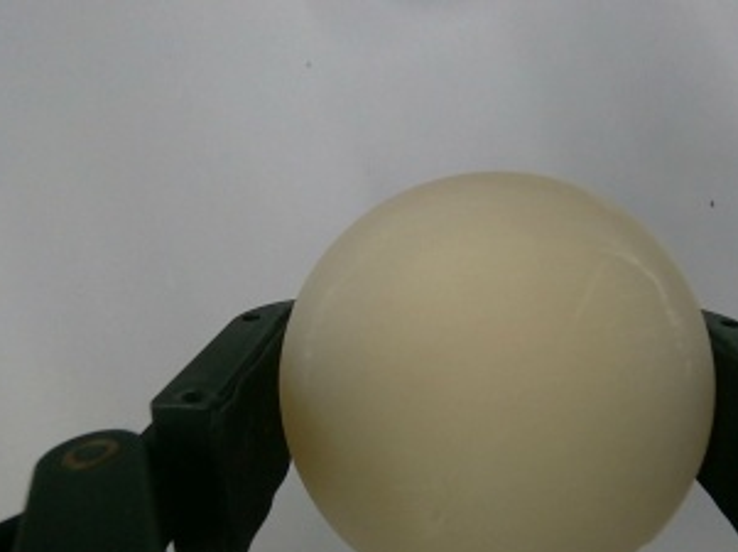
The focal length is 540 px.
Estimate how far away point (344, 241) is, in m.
0.079
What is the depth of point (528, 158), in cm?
17.1
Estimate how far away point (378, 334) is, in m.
0.073
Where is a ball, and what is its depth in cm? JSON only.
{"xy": [498, 371], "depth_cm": 7.1}
